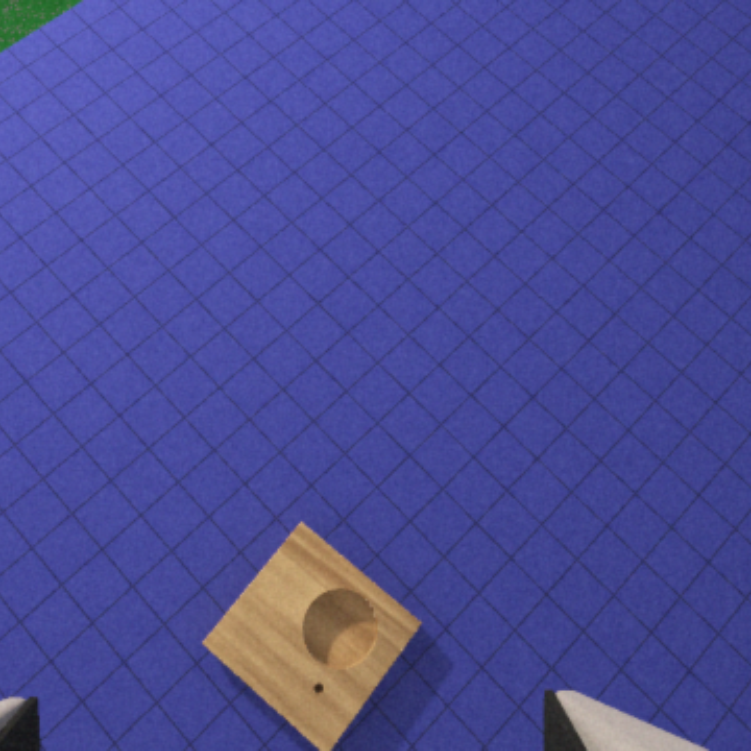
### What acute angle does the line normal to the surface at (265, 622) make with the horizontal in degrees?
90°

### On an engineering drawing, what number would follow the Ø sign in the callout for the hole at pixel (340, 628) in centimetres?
4 cm

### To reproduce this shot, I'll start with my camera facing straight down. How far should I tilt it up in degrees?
18°

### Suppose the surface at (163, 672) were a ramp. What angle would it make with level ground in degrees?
0°

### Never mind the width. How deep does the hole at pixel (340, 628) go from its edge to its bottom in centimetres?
1 cm

